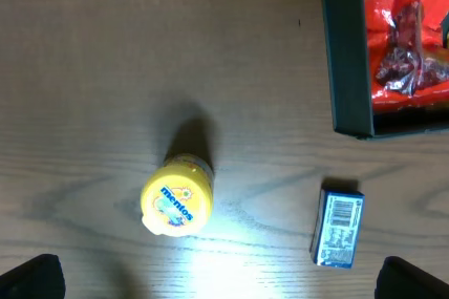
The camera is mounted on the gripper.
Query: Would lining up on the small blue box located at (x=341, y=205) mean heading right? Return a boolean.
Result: True
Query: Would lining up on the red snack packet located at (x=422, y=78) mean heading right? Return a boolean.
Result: True
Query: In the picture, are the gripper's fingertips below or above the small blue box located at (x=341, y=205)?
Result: In the picture, the gripper's fingertips are below the small blue box located at (x=341, y=205).
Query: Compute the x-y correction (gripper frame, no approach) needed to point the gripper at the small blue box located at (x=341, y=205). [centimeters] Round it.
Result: Move 12cm right and 12cm down.
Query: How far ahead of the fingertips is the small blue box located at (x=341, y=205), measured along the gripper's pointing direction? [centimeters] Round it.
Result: 20cm along the approach axis.
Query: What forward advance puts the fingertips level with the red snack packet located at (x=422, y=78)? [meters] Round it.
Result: Estimated 0.21m.
